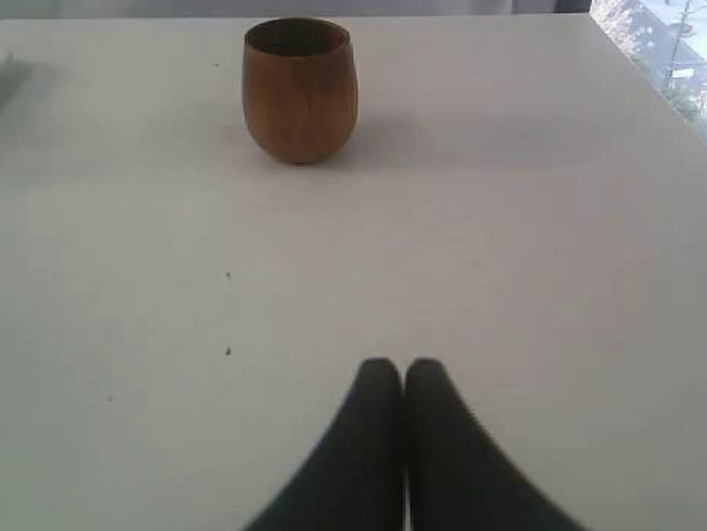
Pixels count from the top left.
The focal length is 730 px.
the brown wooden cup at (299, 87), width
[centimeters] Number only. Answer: 7.4
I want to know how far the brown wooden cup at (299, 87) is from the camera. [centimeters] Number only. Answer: 44.5
